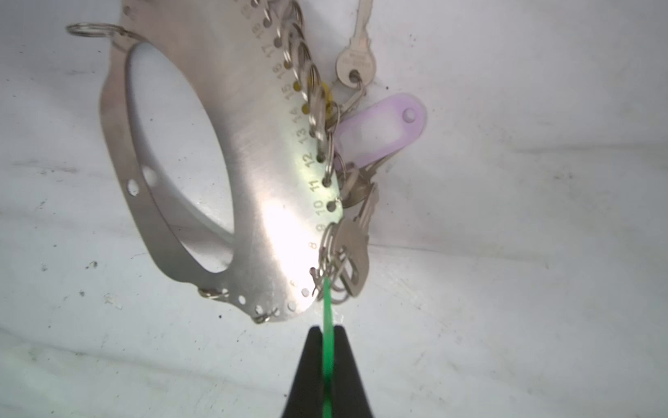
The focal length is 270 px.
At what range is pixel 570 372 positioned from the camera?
0.492 ft

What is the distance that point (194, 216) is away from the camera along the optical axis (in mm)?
153

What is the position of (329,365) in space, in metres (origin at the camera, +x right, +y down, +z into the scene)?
(-0.001, 0.040, 0.078)

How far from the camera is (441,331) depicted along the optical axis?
0.153 metres

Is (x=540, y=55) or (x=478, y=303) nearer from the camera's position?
(x=540, y=55)

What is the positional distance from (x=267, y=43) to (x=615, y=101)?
0.500 ft

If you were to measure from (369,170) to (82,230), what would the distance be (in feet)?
0.582

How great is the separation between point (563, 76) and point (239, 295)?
0.188 m

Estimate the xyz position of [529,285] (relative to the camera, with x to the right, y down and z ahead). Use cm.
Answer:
(9.6, 3.4, 14.1)

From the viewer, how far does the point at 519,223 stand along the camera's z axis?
13.5cm

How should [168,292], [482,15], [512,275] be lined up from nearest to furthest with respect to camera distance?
1. [482,15]
2. [512,275]
3. [168,292]

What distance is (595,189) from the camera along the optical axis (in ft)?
0.419

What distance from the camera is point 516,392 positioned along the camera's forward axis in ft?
0.513

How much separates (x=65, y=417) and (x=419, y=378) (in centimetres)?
25.2

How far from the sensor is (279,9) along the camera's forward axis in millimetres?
122

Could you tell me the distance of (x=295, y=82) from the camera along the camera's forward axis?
0.119 meters

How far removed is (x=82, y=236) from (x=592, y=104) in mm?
278

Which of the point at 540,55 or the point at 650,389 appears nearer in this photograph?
the point at 540,55

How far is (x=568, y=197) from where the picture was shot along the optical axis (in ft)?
0.426

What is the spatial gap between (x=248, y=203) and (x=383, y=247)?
0.074 meters

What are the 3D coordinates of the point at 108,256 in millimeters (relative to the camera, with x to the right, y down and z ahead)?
(-139, 27, 166)

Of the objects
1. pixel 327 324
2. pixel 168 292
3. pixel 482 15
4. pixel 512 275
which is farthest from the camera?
pixel 168 292

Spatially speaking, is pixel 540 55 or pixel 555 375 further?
pixel 555 375
